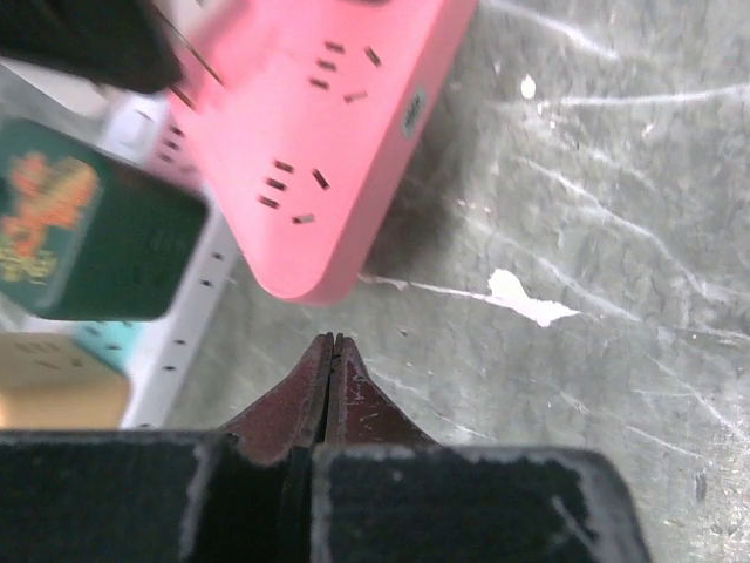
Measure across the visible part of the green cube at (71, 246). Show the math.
Physical size ≈ 5.4 cm
Endpoints: (40, 315), (111, 158)
Size in the image = √((111 − 40)² + (315 − 158)²) = 172 px
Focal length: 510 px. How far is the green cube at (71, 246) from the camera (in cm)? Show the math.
Distance = focal length × physical size ÷ size in the image = 510 × 5.4 ÷ 172 = 16.0 cm
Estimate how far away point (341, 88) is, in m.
0.158
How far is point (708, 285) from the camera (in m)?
0.171
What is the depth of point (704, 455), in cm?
16.7
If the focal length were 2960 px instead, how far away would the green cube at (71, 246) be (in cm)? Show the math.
Distance = focal length × physical size ÷ size in the image = 2960 × 5.4 ÷ 172 = 92.9 cm
